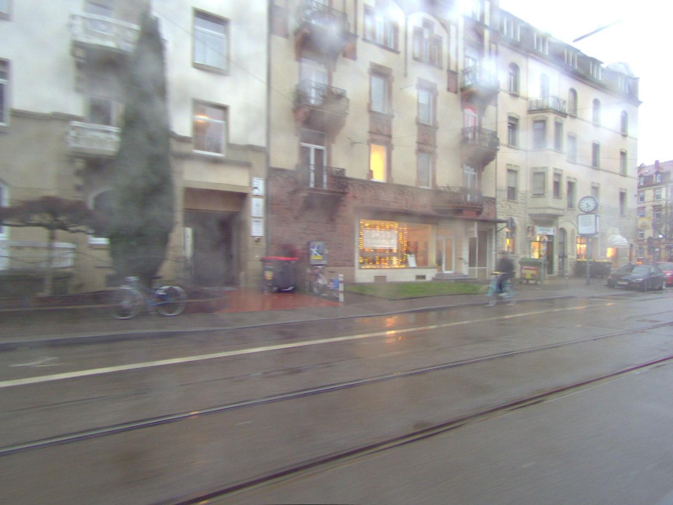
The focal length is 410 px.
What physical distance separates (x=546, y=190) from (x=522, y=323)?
74.0ft

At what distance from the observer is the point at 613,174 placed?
37.7 meters

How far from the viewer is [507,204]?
28450mm

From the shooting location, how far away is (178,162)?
15.7 metres

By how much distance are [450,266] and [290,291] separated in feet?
44.2

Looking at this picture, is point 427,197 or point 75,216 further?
point 427,197

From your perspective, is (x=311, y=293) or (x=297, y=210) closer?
(x=311, y=293)

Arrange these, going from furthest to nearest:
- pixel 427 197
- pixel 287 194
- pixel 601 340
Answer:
pixel 427 197, pixel 287 194, pixel 601 340

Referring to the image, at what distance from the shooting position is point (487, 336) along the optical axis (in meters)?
8.17

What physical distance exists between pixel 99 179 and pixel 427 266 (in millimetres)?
17098

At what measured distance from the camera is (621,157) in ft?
127

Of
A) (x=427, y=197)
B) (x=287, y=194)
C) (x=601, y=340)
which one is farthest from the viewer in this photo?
(x=427, y=197)

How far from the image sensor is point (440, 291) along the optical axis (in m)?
16.1

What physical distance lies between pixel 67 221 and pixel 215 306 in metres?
5.13

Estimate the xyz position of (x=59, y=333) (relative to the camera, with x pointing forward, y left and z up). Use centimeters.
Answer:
(741, 514, -144)

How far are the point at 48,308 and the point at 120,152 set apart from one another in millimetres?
3911

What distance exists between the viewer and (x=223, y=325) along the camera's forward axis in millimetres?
9138

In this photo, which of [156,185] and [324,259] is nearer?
[156,185]

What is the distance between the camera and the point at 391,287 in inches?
640

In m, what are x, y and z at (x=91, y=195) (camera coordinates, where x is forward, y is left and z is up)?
(14.26, 8.69, 1.96)

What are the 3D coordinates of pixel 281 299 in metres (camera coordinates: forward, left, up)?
(13.00, 1.76, -1.42)

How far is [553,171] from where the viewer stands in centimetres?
2997

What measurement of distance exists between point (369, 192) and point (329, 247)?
3712 mm
